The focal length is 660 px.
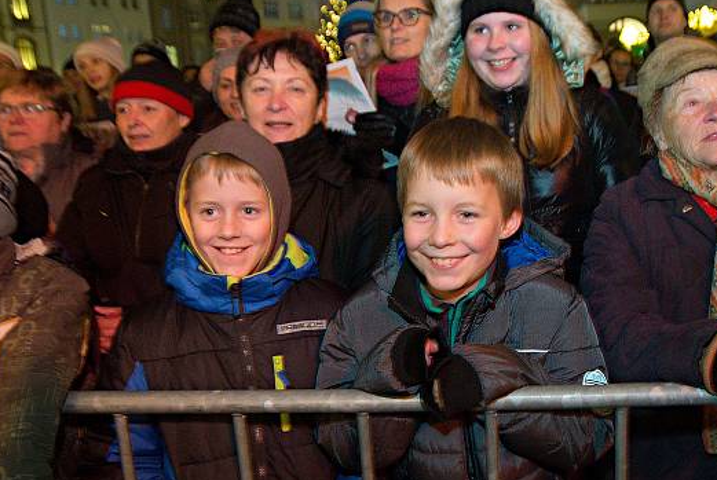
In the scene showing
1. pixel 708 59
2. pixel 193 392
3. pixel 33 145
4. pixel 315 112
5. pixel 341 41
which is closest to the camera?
pixel 193 392

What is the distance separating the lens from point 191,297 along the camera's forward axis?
227 cm

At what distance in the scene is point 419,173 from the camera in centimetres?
206

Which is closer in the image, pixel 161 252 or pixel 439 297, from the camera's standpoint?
pixel 439 297

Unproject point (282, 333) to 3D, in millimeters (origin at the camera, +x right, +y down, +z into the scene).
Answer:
(-253, 317, 2261)

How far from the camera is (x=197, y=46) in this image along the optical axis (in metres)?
64.0

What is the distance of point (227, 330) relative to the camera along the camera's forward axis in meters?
2.27

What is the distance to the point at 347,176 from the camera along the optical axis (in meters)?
3.08

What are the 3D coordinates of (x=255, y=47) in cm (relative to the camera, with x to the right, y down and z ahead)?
(-50, -94, 328)

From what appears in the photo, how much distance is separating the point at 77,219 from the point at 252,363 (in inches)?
67.5

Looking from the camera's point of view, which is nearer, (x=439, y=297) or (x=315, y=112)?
(x=439, y=297)

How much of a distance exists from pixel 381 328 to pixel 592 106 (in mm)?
1750

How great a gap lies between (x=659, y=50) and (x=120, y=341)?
225cm

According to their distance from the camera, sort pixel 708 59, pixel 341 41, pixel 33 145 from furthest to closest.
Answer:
1. pixel 341 41
2. pixel 33 145
3. pixel 708 59

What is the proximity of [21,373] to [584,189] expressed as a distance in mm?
2331

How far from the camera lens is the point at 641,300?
212cm

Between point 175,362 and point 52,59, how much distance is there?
188 ft

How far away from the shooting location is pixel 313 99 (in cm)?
325

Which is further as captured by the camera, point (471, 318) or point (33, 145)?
point (33, 145)

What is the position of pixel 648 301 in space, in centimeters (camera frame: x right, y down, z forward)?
(96, 21, 212)

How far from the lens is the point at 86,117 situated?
6183mm

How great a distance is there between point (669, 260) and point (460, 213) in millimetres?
774

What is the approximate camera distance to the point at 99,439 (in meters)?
2.42
